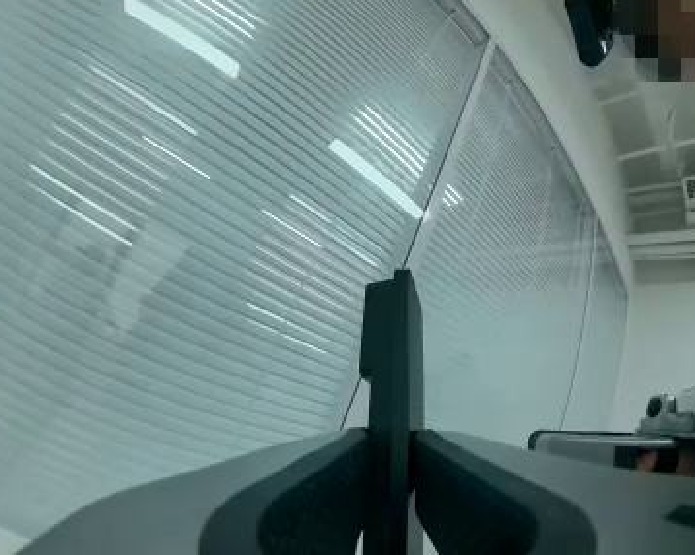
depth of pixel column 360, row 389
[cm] 48.7
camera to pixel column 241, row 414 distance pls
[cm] 42.8
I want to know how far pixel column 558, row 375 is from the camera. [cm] 93.2
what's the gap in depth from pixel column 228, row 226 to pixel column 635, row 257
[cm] 123.7
